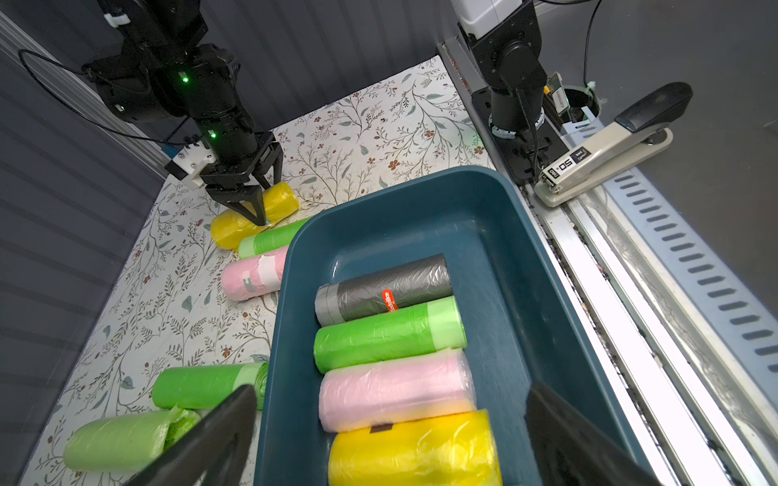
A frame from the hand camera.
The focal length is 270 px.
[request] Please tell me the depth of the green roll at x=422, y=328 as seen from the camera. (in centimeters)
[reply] Its depth is about 24.2 cm.
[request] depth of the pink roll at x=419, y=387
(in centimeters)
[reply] It's 21.1 cm away.
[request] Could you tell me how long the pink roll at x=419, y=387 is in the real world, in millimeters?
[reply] Around 128 mm, longest side.
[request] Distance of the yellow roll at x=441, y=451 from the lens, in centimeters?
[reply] That's 19.0 cm.
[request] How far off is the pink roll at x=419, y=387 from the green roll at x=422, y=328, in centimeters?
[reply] My estimate is 4.6 cm.
